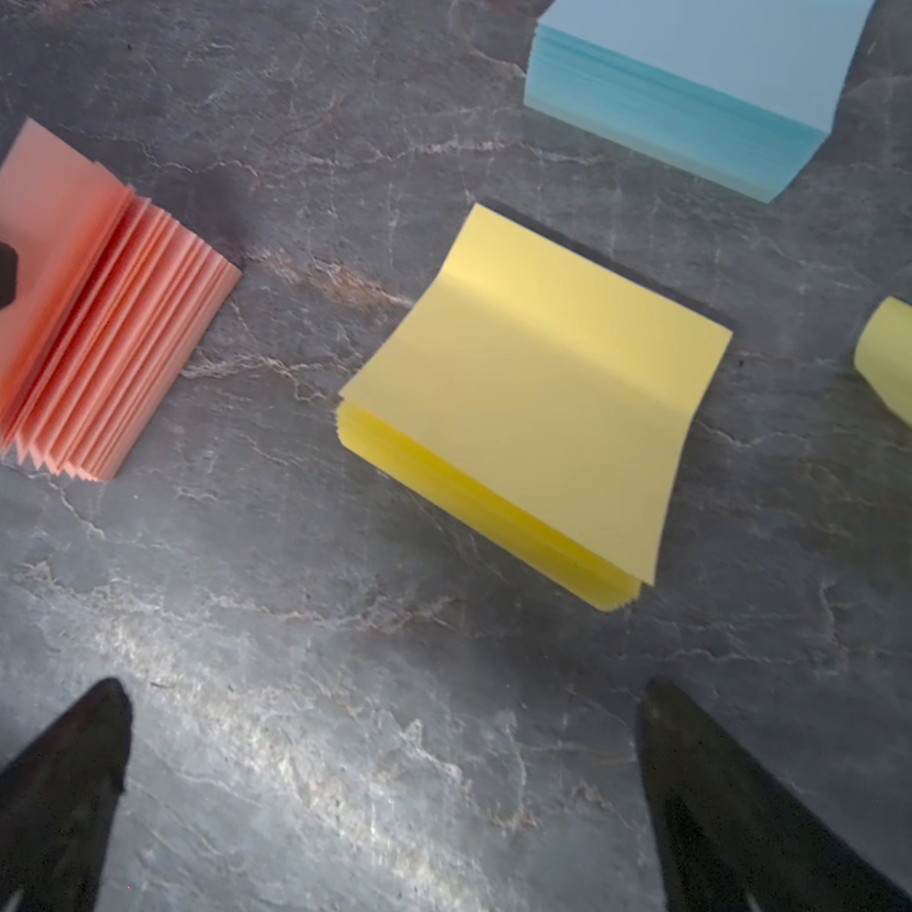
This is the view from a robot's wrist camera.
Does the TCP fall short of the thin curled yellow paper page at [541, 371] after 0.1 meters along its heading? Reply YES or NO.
NO
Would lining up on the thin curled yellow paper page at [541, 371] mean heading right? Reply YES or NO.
YES
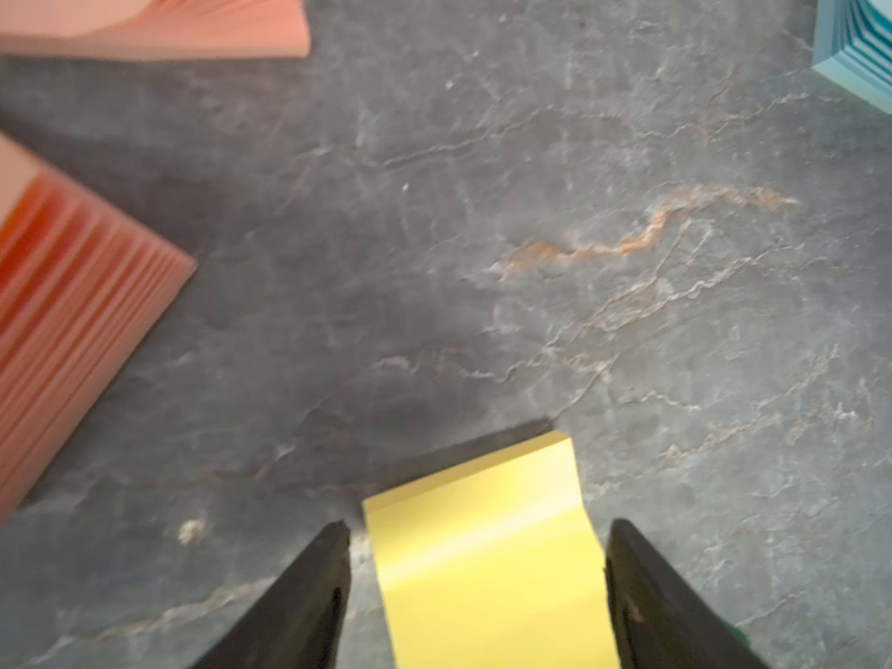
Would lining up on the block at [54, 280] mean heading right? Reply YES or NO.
NO
